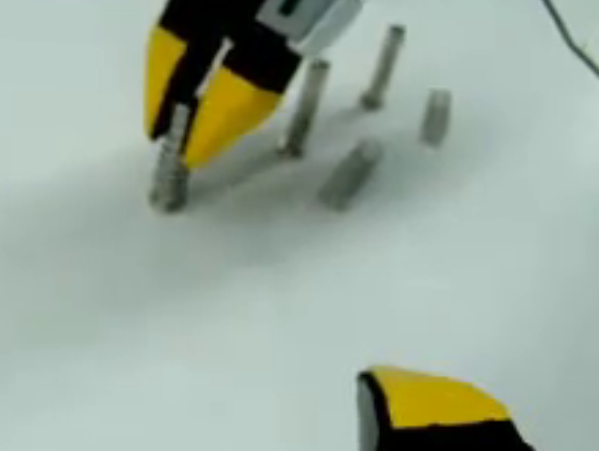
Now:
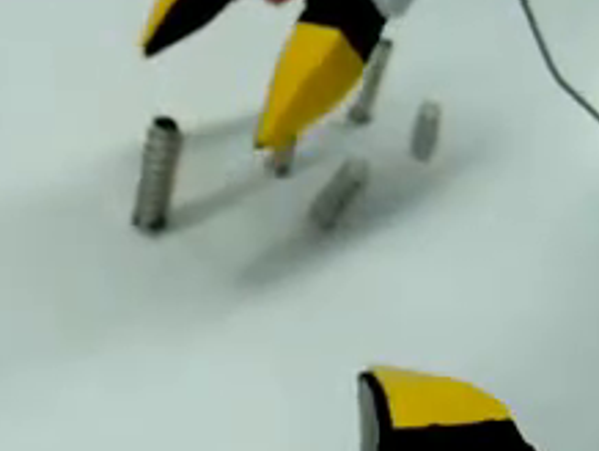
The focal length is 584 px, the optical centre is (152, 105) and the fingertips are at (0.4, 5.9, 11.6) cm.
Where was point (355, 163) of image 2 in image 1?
[369, 145]
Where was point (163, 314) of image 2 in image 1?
[169, 304]
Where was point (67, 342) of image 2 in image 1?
[79, 325]
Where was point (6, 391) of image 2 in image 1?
[12, 385]
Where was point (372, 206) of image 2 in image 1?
[383, 191]
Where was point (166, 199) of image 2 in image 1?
[183, 179]
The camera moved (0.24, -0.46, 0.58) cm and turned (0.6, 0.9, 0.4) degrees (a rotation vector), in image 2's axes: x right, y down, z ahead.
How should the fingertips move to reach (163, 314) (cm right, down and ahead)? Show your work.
In image 1: (169, 304)
Lens distortion: too large to triangulate
Depth by eye ≈ 22.3 cm
Right of the camera ≈ 0.4 cm
Down from the camera ≈ 8.4 cm
From the fingertips = (right, down, depth) − fingertips = (0.4, 8.4, 22.3) − (0.4, 5.9, 11.6) = (0.0, 2.5, 10.7) cm
Between the fingers? no
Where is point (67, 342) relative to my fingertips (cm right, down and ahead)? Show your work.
In image 1: (79, 325)
Lens distortion: too large to triangulate
Depth by eye ≈ 20.6 cm
Right of the camera ≈ -3.2 cm
Down from the camera ≈ 8.9 cm
From the fingertips = (right, down, depth) − fingertips = (-3.2, 8.9, 20.6) − (0.4, 5.9, 11.6) = (-3.6, 3.0, 9.0) cm
Between the fingers? no
